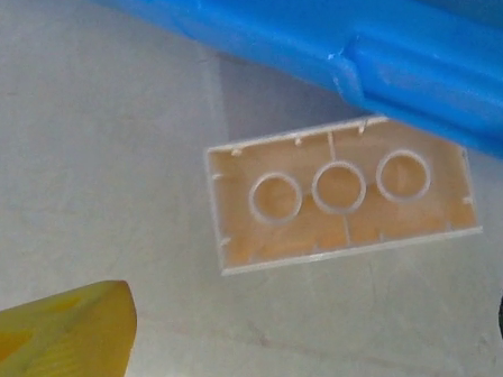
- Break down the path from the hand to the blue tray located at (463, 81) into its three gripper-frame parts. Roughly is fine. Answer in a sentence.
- Go 3 centimetres right, 5 centimetres up and 1 centimetre forward.
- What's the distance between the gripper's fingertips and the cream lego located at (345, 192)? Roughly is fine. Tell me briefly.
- Roughly 3 centimetres.
